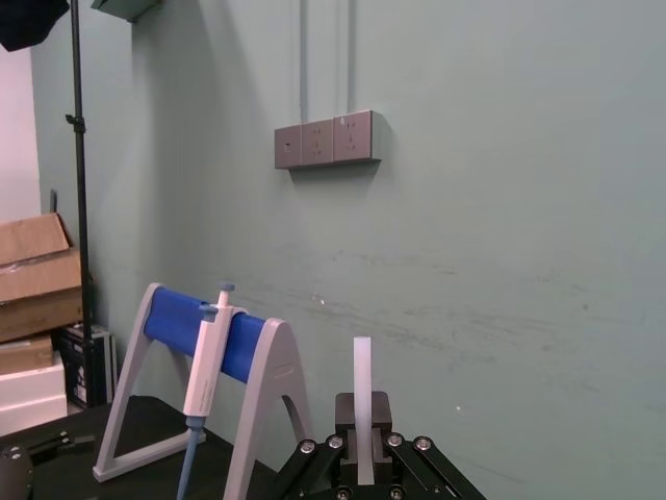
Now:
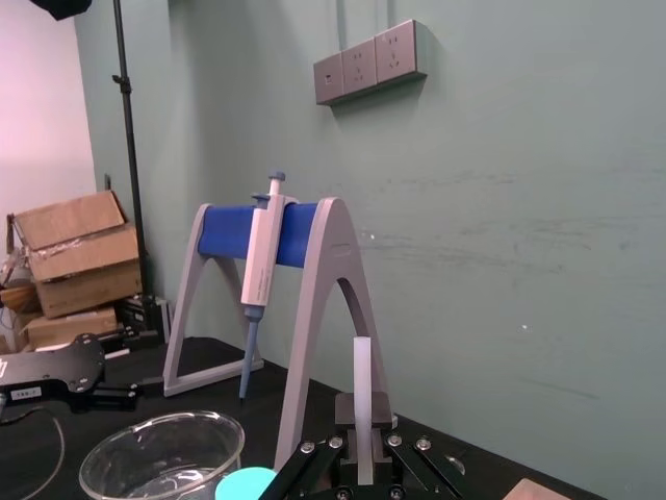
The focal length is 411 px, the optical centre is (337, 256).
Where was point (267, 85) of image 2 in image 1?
[228, 137]
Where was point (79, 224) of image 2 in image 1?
[18, 248]
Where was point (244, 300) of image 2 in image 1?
[186, 411]
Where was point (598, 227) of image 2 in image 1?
[525, 327]
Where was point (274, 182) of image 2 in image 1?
[222, 293]
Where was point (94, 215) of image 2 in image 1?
[35, 239]
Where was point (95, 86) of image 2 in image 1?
[46, 102]
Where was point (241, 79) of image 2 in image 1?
[202, 126]
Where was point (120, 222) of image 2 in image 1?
[64, 247]
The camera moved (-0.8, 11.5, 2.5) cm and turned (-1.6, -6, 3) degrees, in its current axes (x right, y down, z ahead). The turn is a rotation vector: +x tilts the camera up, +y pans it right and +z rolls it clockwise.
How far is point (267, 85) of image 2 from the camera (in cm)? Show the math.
Same point in image 1: (228, 137)
Lens distortion: small
Without the rotation = (228, 137) rotated by (1.6, 6, -3) degrees = (266, 132)
Parallax in y = 132 − 85 = 47 px
Pixels from centre = 132 − 256 = -124 px
Depth = (focal length × move down − pixels from centre × move ahead) / parallax = (411 × 11.5 − (-124) × 2.5) / 47 = (4726.5 − (-310)) / 47 = 5036.5 / 47 = 107.2 cm
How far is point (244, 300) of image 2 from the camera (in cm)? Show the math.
Same point in image 1: (186, 411)
Lens distortion: small
Without the rotation = (186, 411) rotated by (1.6, 6, -3) degrees = (242, 400)
Parallax in y = 400 − 300 = 100 px
Pixels from centre = 400 − 256 = 144 px
Depth = (focal length × move down − pixels from centre × move ahead) / parallax = (411 × 11.5 − 144 × 2.5) / 100 = (4726.5 − 360) / 100 = 4366.5 / 100 = 43.7 cm
